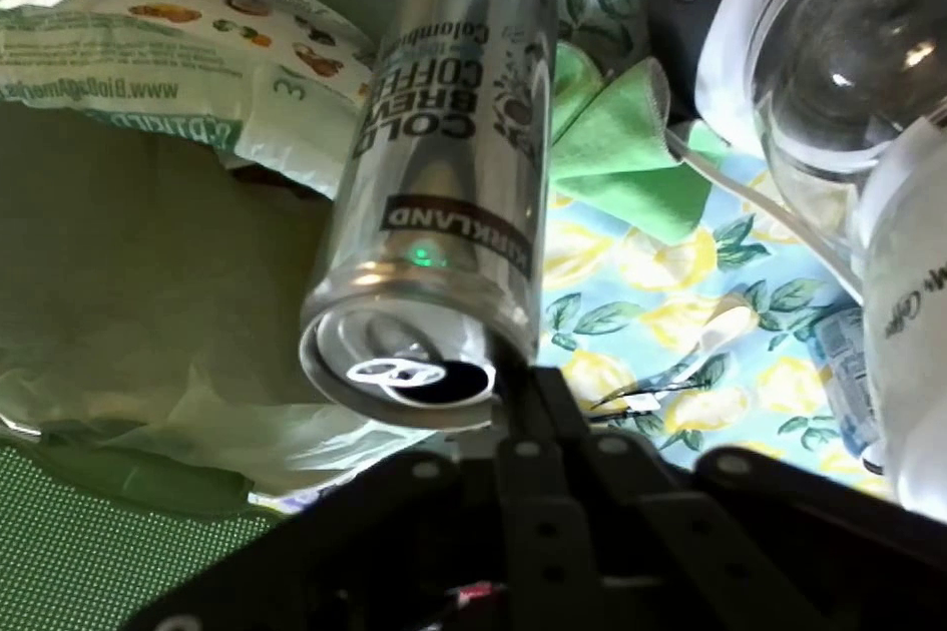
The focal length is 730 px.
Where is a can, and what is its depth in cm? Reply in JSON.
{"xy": [420, 308], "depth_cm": 15.6}
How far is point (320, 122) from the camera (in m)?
0.288
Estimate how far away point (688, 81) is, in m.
0.418
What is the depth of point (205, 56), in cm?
27.8
